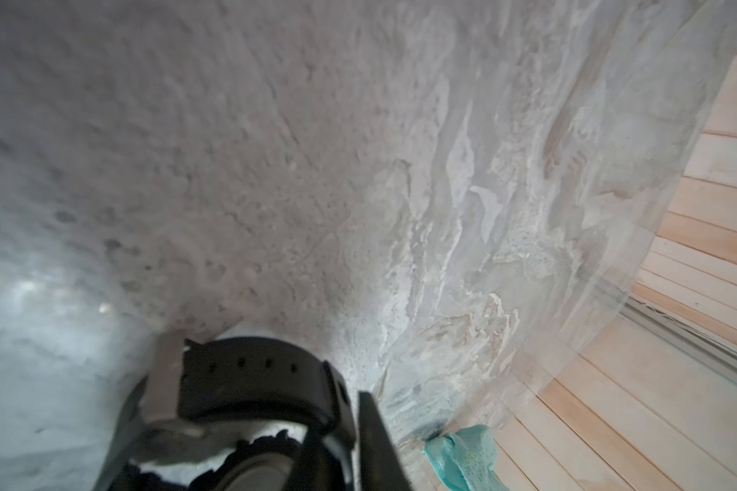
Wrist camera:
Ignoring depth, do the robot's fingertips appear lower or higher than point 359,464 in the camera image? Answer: In the camera image, the robot's fingertips appear higher than point 359,464.
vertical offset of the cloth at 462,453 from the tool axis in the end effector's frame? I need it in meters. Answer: Move 0.203 m down.
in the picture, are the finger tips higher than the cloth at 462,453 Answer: Yes.
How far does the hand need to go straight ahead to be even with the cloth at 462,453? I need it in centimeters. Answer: Something like 9.5 cm.
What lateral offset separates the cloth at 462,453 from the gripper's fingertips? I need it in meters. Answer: Should be 0.114 m right.
